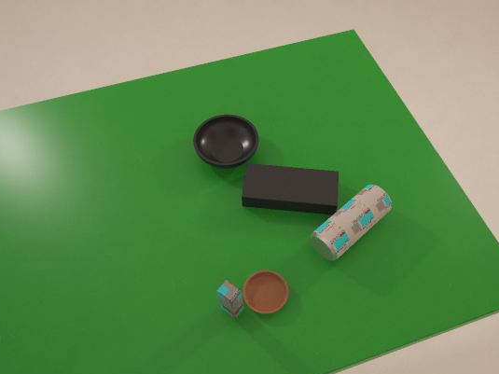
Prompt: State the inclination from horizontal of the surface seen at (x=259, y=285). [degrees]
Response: around 0°

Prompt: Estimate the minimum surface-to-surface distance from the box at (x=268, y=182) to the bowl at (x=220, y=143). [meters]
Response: around 0.007 m

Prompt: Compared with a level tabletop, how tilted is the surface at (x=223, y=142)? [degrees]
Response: around 1°

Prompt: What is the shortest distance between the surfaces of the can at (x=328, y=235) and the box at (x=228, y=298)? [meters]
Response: around 0.140 m

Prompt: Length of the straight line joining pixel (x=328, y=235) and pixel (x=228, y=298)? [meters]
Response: around 0.174 m

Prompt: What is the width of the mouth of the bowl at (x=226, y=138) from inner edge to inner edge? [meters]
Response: around 0.102 m

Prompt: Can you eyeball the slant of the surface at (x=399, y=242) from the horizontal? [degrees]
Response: around 0°

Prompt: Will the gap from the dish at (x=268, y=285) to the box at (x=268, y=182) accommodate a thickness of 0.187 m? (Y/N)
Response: N

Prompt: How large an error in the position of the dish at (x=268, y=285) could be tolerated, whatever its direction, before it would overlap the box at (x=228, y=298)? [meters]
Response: around 0.005 m

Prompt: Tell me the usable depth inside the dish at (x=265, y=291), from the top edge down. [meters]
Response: around 0.010 m

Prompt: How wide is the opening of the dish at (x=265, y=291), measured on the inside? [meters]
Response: around 0.060 m

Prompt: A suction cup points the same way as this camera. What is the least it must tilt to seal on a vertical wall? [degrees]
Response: around 56°

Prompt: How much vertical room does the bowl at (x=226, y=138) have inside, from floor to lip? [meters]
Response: around 0.028 m

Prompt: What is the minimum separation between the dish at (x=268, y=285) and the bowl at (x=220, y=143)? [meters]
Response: around 0.188 m

